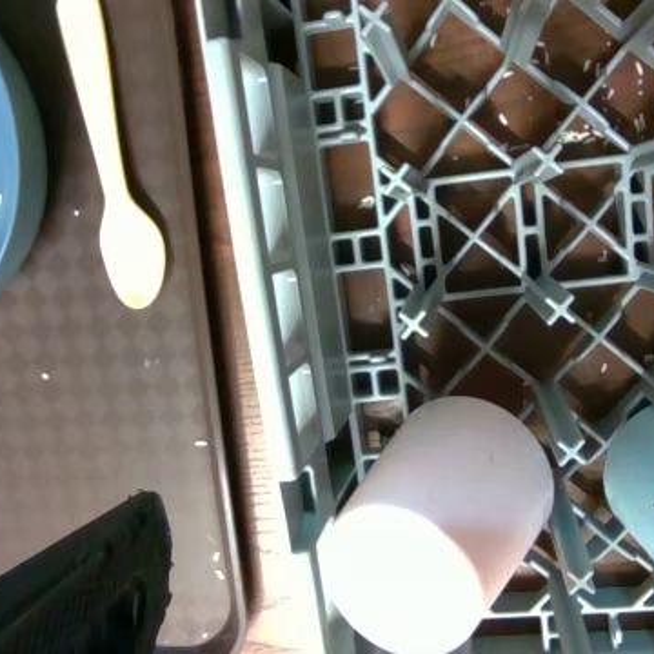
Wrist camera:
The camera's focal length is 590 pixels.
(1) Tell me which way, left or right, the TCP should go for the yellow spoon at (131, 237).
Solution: Left.
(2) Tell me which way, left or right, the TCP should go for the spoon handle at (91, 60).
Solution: Left.
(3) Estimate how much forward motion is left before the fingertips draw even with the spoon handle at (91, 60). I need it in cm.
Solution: Approx. 25 cm.
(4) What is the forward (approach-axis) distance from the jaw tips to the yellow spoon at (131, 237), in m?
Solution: Approx. 0.23 m.
